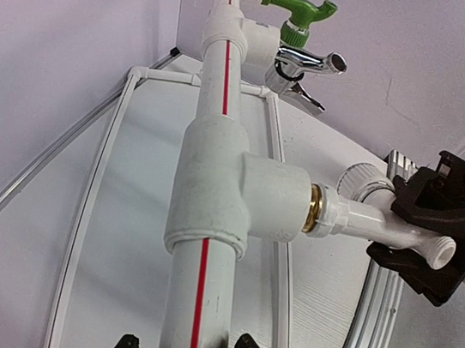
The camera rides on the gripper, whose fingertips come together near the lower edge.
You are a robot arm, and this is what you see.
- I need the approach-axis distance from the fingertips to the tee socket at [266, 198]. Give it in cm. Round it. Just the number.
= 4
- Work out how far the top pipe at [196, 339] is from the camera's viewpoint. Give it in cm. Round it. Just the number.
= 9
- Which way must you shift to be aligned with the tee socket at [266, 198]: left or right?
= right
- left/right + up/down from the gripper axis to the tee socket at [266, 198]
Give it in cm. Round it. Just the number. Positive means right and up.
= [3, 4]
